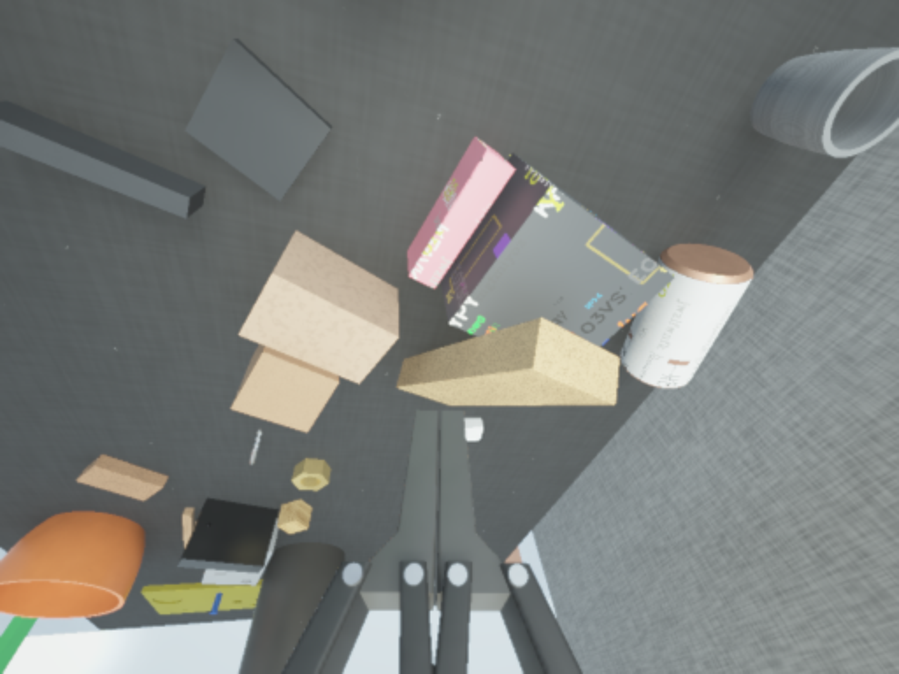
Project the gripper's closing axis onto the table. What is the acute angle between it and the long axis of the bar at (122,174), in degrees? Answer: 28
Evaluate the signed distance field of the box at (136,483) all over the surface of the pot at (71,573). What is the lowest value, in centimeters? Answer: 8.0
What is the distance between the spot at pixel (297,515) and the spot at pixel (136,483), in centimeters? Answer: 18.9
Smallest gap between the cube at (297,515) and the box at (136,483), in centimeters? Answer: 14.6
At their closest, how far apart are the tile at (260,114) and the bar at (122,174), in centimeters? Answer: 2.8
